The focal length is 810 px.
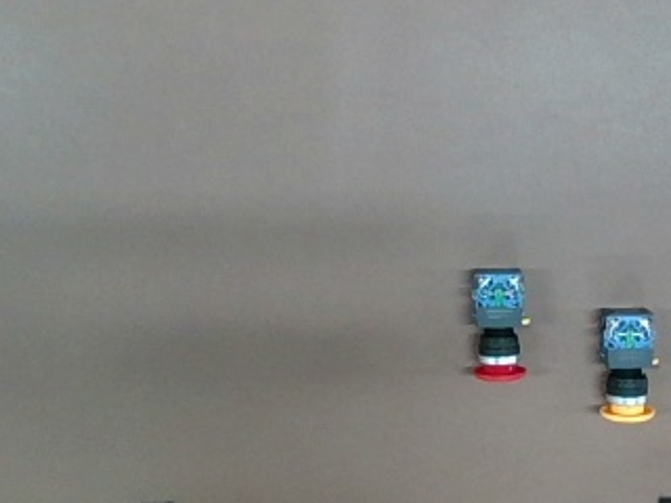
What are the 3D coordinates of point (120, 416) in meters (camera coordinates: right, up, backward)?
(-0.156, -0.121, -0.640)

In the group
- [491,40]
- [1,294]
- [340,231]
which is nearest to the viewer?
[491,40]

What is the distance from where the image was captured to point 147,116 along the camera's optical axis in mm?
604

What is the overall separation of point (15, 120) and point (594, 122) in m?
0.414

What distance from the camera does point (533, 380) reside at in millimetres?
584

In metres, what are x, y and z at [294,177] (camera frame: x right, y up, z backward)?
(-0.027, 0.054, -0.592)

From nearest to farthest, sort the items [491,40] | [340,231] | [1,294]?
[491,40]
[340,231]
[1,294]

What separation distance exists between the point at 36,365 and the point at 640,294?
447 mm

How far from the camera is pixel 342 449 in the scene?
0.615m

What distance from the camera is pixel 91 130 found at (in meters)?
0.613

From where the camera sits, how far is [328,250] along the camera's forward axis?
59.6cm

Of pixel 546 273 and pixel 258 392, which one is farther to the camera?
pixel 258 392

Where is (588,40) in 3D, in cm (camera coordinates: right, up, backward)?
(17.6, 14.7, -54.2)

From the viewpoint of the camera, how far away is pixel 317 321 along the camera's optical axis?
60.5 cm

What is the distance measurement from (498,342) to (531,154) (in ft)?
0.443

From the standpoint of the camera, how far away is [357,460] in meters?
0.615

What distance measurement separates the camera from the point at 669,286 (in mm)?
556

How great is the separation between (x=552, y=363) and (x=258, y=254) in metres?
0.227

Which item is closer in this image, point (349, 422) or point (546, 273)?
point (546, 273)

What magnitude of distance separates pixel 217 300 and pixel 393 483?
0.188 metres

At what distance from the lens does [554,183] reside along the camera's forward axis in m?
0.561

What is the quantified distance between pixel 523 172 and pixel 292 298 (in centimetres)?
19.0
